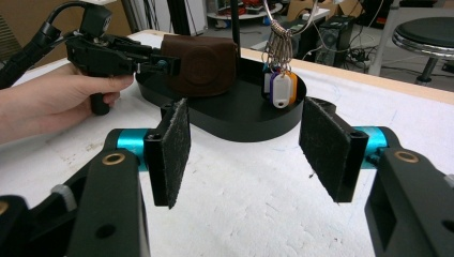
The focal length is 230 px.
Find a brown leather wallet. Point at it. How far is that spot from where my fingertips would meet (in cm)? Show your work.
Where the fingertips would meet: at (245, 141), depth ≈ 11.2 cm
Brown leather wallet: at (206, 53), depth ≈ 31.9 cm
Forward = object depth - fingertip depth = 31.9 - 11.2 = 20.7 cm
Right of the fingertips ≈ -3.7 cm
Down from the fingertips ≈ -11.0 cm
Distance = √(forward² + right² + down²) = √(20.7² + (-3.7)² + (-11.0)²) = 23.7 cm
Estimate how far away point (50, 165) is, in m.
0.280
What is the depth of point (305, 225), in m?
0.196
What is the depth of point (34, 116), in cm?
27.9
